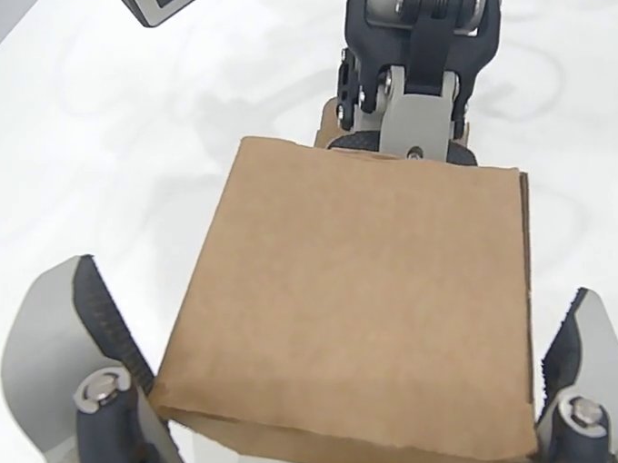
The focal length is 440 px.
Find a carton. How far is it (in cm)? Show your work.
Pixel: (357, 319)
Endpoints: (186, 291), (529, 335)
Size in the image = √((529 - 186)² + (335 - 291)²) = 346 px
Real size ≈ 8.0 cm
Depth = focal length × real size / size in the image = 440 × 8.0 / 346 = 10.2 cm
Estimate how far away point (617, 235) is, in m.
0.204
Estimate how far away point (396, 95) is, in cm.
13.0
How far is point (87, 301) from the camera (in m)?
0.089
